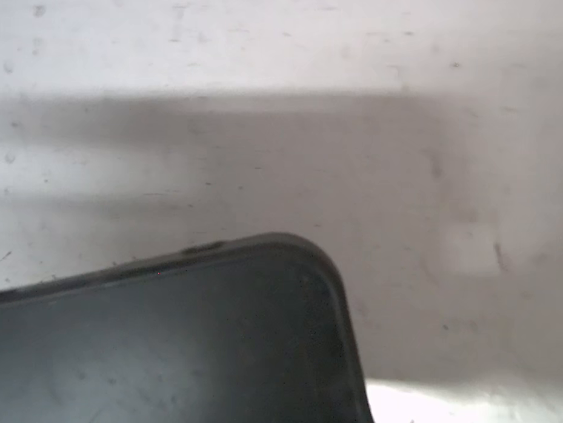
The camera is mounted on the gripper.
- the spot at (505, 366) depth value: 10.9 cm.
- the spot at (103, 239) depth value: 15.9 cm.
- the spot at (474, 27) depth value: 10.7 cm.
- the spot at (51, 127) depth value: 16.3 cm.
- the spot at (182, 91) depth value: 14.2 cm.
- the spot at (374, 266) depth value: 12.3 cm.
